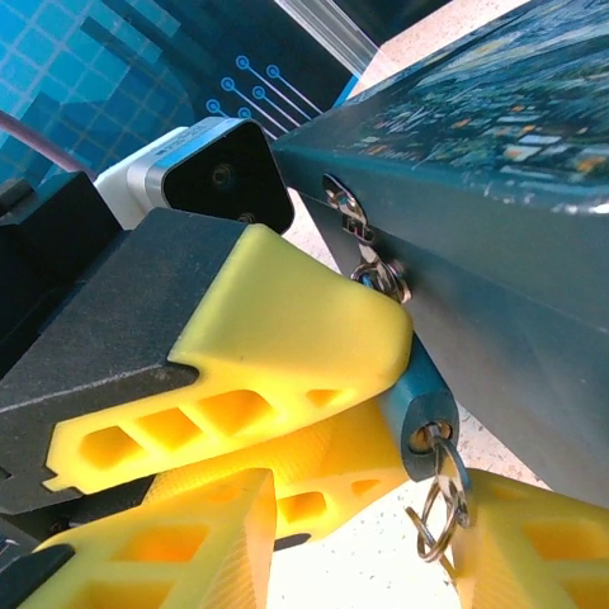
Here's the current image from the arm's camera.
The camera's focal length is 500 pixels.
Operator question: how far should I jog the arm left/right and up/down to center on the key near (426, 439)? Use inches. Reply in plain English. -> Just 0.4 in to the right and 0.5 in up.
